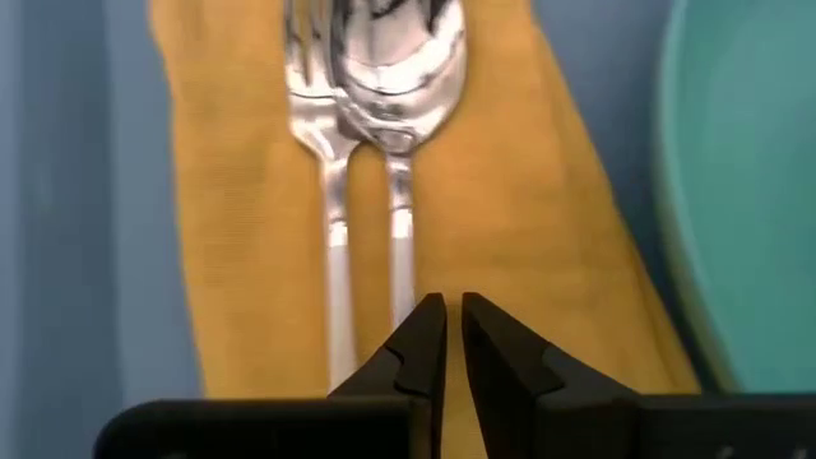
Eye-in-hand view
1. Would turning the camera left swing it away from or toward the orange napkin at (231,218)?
toward
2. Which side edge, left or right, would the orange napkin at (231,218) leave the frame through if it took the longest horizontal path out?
right
